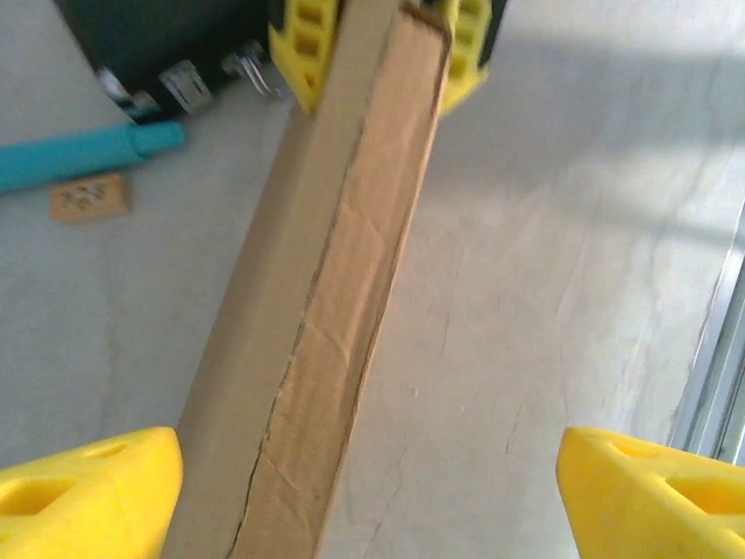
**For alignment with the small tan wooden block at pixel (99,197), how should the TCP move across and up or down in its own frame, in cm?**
In the gripper frame, pointing the fingers straight at the small tan wooden block at pixel (99,197) calls for a shift of 21.3 centimeters left and 2.6 centimeters down.

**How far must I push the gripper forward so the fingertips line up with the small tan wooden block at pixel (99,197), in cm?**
The small tan wooden block at pixel (99,197) lies ahead of the gripper tips, along the gripper axis, by 28.7 centimeters.

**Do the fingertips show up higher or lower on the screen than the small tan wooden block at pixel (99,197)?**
The fingertips are lower in the 2D image.

